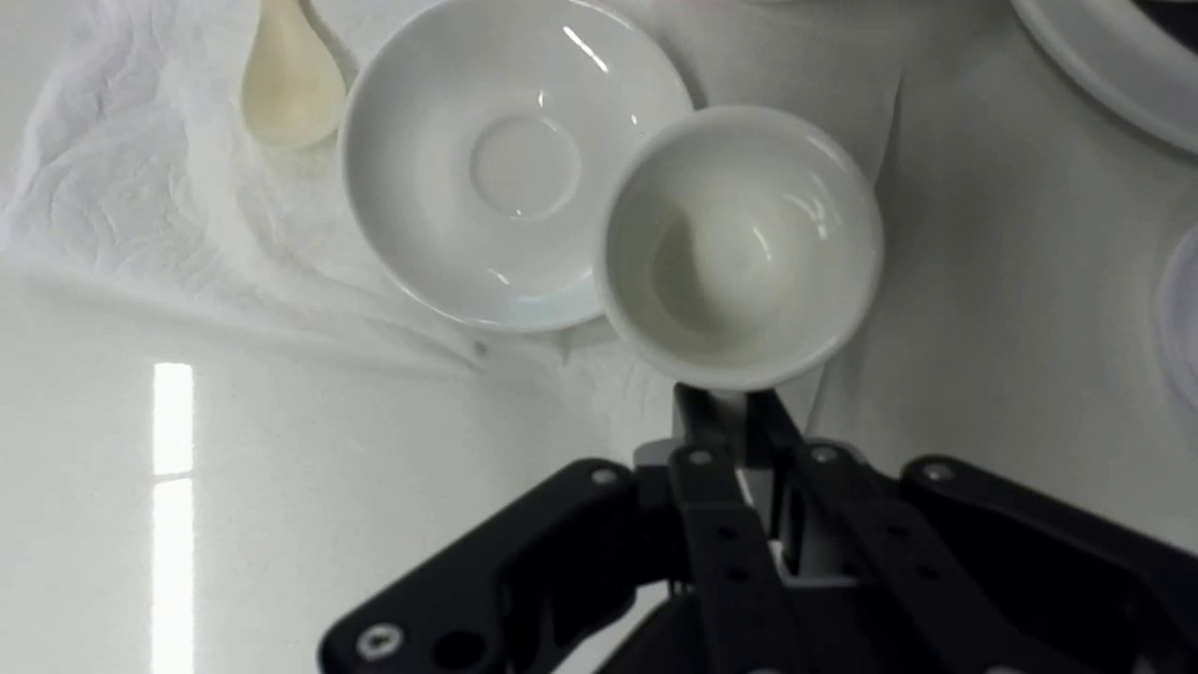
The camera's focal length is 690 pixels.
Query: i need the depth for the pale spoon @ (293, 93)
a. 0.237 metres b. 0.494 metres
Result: a
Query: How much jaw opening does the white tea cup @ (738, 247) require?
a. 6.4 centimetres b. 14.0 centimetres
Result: a
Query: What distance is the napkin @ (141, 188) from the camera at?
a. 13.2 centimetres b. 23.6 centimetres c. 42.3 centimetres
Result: b
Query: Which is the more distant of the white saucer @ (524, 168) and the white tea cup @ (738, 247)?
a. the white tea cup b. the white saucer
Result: b
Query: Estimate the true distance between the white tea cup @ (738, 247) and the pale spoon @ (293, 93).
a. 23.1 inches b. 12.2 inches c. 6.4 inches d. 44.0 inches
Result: c
